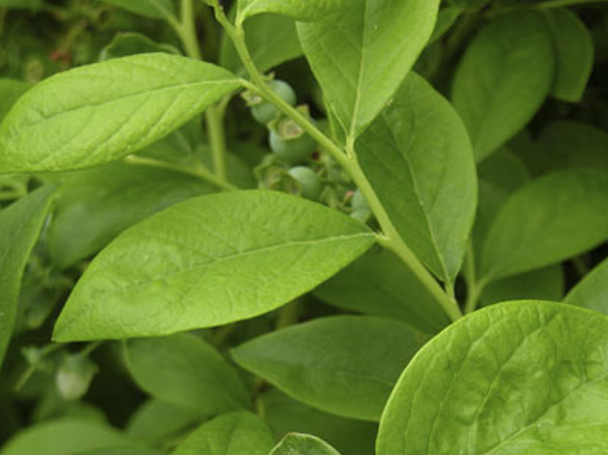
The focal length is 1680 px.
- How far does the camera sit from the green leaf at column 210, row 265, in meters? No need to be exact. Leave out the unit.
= 0.29
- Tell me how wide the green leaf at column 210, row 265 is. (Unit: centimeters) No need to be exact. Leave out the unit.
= 2
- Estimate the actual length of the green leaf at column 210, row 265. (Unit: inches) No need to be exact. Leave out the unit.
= 2
